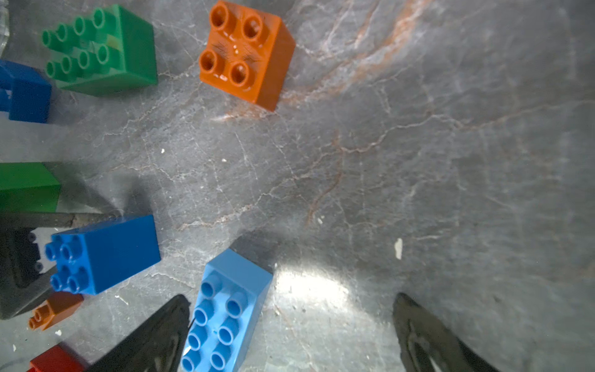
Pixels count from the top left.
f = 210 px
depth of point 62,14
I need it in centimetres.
15.0 cm.
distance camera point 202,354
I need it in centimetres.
11.4 cm.
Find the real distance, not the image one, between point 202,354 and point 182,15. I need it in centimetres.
17.6 cm.
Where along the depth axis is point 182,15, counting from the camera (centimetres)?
11.6 cm.
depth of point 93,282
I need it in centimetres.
11.0 cm.
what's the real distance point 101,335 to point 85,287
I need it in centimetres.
11.8 cm.
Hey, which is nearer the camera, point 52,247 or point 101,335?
Point 52,247.
